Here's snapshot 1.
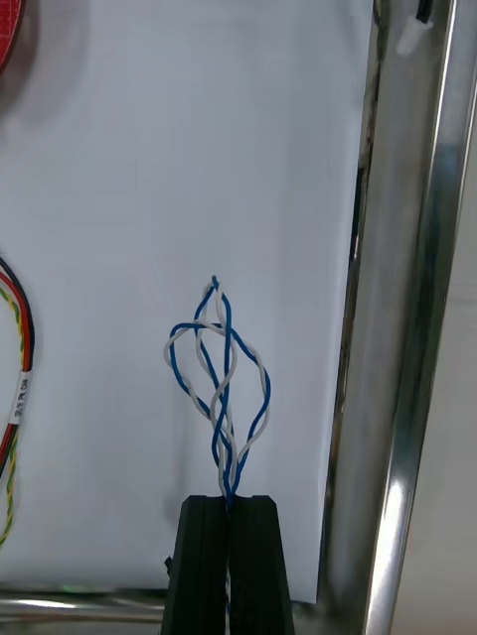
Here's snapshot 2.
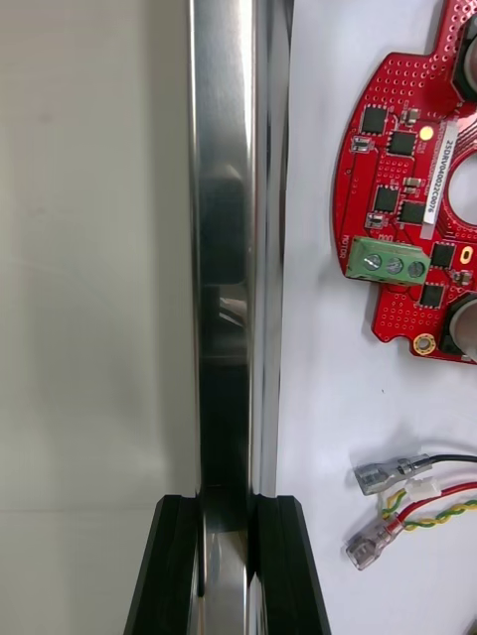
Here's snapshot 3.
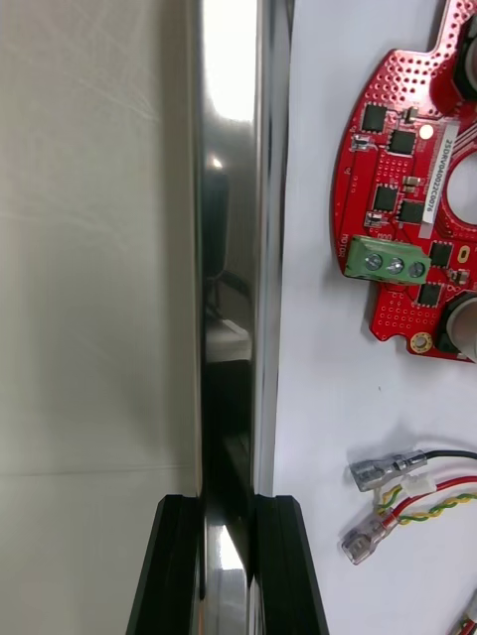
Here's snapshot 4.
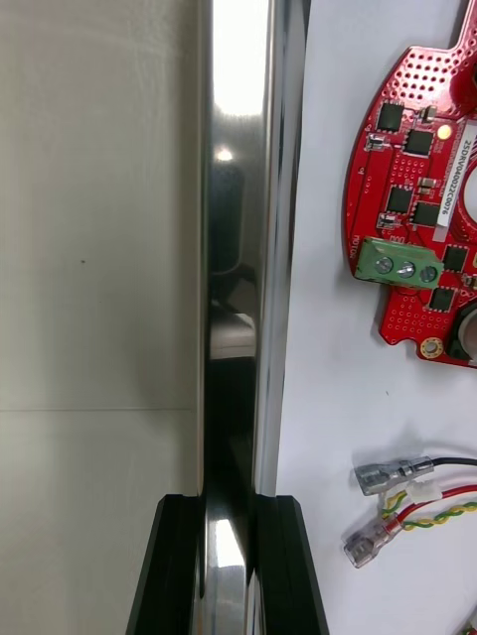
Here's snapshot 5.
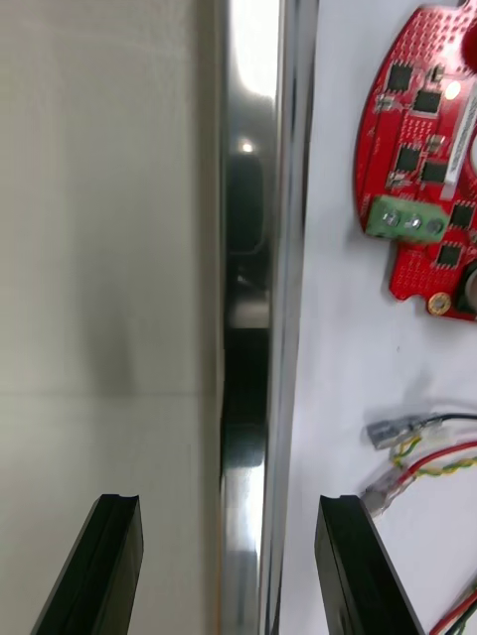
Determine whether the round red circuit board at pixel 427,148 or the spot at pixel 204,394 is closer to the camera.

The round red circuit board at pixel 427,148

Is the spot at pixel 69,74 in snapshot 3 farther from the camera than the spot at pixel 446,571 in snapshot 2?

No

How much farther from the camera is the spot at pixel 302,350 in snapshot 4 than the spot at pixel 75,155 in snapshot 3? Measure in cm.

3.2 cm

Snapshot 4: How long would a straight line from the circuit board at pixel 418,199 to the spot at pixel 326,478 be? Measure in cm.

9.7 cm

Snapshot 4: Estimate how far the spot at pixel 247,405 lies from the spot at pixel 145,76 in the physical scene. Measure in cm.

8.0 cm

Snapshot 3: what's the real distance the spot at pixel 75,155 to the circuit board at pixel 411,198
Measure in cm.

9.0 cm

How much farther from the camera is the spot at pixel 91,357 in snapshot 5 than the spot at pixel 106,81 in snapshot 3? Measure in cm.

3.4 cm

